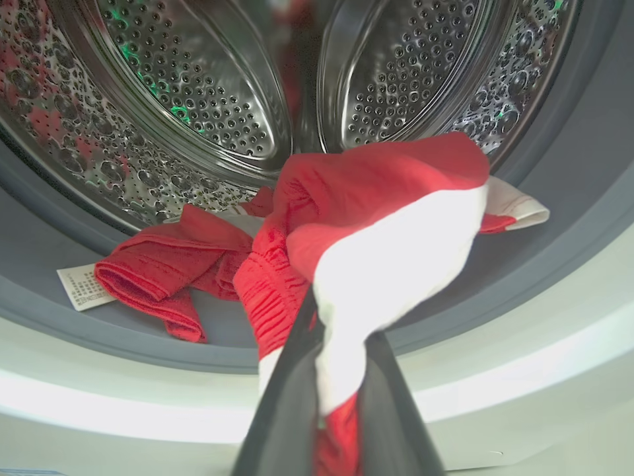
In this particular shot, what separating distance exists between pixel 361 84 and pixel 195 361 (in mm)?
387

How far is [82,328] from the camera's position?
0.458 feet

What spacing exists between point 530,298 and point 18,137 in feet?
0.86

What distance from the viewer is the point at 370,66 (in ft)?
1.34

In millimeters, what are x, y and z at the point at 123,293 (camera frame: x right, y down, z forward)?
(-90, 26, 153)

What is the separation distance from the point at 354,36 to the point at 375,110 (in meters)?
0.09

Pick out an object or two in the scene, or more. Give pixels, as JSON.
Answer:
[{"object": "clothes", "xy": [384, 198]}, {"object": "steel drum", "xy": [193, 85]}]

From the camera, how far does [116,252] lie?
0.16m

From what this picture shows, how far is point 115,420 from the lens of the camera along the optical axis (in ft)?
0.62

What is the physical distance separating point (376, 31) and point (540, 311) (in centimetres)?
36.7

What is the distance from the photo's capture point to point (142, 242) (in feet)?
0.57

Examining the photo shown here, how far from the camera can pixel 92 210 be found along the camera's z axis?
0.604 ft

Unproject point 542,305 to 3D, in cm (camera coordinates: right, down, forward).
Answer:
(10.1, 3.0, 13.9)

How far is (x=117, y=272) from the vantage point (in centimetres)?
15.4

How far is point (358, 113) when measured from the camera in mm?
442
